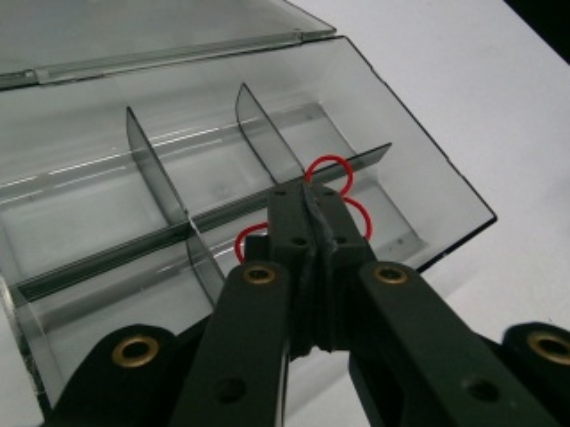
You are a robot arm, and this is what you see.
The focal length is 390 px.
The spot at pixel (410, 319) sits 0.064 m from the camera.
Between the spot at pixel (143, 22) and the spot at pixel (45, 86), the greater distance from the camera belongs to the spot at pixel (143, 22).
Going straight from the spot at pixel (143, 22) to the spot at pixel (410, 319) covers 0.230 m.
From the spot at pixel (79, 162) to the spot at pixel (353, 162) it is 0.128 m.
